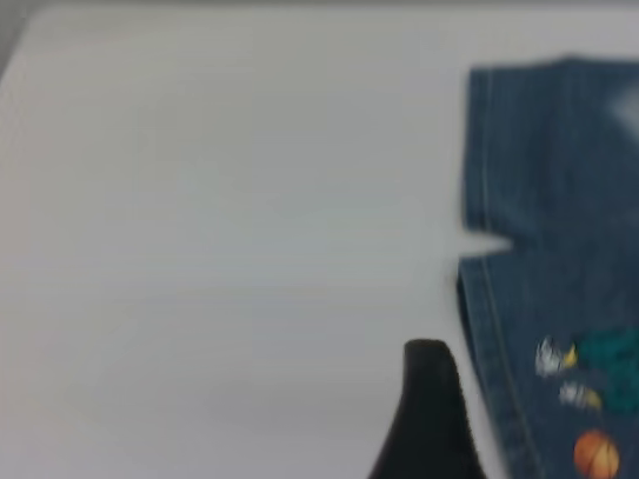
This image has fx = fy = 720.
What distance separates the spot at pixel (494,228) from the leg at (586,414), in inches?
approximately 6.2 inches
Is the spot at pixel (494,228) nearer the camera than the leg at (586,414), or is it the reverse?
the leg at (586,414)
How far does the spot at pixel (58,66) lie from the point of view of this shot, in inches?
approximately 27.2 inches
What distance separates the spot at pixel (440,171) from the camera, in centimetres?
approximately 59.4 centimetres
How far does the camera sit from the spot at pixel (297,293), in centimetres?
approximately 52.8 centimetres
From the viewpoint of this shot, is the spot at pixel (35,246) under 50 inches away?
yes
